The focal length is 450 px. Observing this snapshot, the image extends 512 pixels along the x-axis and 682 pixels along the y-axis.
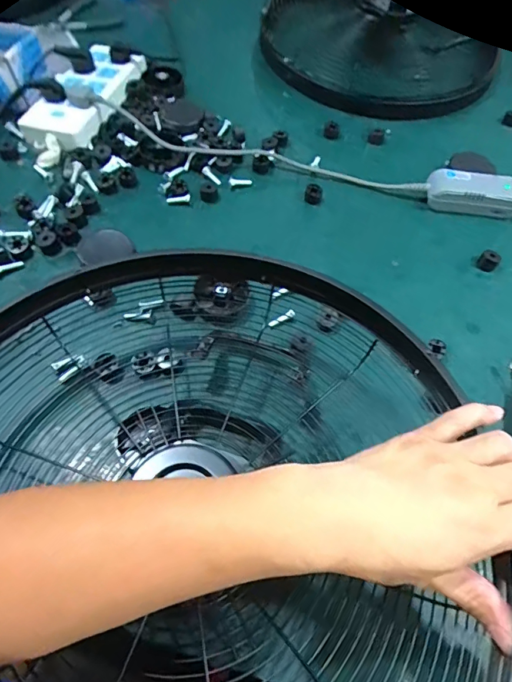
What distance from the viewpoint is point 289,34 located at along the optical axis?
0.794 meters

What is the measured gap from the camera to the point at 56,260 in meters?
0.529

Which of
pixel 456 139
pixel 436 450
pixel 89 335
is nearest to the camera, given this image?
pixel 436 450

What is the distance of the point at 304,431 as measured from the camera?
1.520ft

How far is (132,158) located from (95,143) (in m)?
0.062

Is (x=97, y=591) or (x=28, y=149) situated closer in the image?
(x=97, y=591)

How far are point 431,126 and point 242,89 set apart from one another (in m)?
0.313

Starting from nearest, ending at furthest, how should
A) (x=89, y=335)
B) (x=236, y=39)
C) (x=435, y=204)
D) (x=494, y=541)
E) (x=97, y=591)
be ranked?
(x=97, y=591), (x=494, y=541), (x=89, y=335), (x=435, y=204), (x=236, y=39)

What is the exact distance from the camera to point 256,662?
0.354 metres

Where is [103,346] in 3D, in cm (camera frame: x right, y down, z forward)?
(-15.6, 0.6, 45.9)

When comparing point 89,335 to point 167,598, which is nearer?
point 167,598

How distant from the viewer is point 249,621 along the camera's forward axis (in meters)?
0.370

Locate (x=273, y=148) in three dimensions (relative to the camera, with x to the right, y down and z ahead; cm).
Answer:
(2.6, -29.0, 67.6)

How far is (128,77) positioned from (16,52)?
0.165 m

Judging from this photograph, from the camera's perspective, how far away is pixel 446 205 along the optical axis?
2.049ft

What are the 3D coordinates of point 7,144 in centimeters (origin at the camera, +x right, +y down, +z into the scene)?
(-34.7, -27.5, 62.8)

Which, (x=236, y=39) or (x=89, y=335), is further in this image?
(x=236, y=39)

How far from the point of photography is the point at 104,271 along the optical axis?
419mm

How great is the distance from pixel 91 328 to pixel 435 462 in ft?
1.088

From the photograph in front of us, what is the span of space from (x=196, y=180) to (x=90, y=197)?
0.476 ft

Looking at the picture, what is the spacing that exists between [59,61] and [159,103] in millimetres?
201

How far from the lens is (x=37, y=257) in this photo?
1.780ft

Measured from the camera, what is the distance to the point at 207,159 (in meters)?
0.654
